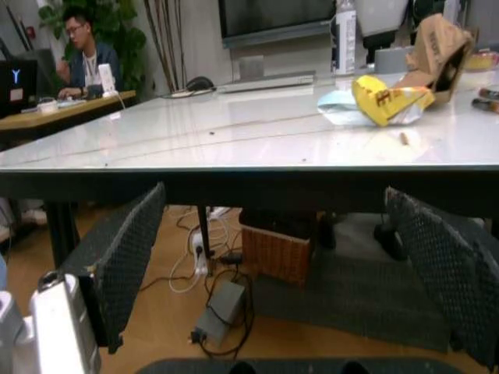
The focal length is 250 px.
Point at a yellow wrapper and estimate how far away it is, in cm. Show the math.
Location: (387, 105)
Opposite edges: (354, 96), (423, 111)
Span in pixels = sqrt((423 - 354)^2 + (111 - 96)^2) = 71 px
True span: about 8.6 cm
Depth = focal length * true span / span in pixels = 250 * 8.6 / 71 = 30.3 cm
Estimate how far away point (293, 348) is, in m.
1.011
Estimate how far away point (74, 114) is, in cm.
141.2
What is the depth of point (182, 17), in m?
2.675
